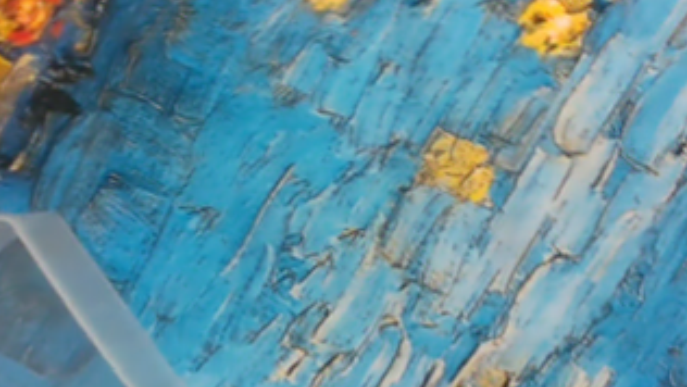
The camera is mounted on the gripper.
[request] How far away from the viewer does the surface at (516, 244) sit? Answer in a sentence.
[reply] The surface at (516, 244) sits about 310 mm away.
[request] How far away from the viewer does the surface at (670, 98) sit? Answer in a sentence.
[reply] The surface at (670, 98) sits about 301 mm away.
[request] How far away from the viewer does the surface at (142, 216) sit? Answer in a sentence.
[reply] The surface at (142, 216) sits about 315 mm away.
[request] How far away from the viewer does the surface at (7, 168) sit? Answer in a sentence.
[reply] The surface at (7, 168) sits about 315 mm away.
[request] How far away from the viewer does the surface at (590, 201) sit? Answer in a sentence.
[reply] The surface at (590, 201) sits about 307 mm away.
[request] How far away from the viewer does the surface at (246, 231) sit? Answer in a sentence.
[reply] The surface at (246, 231) sits about 314 mm away.
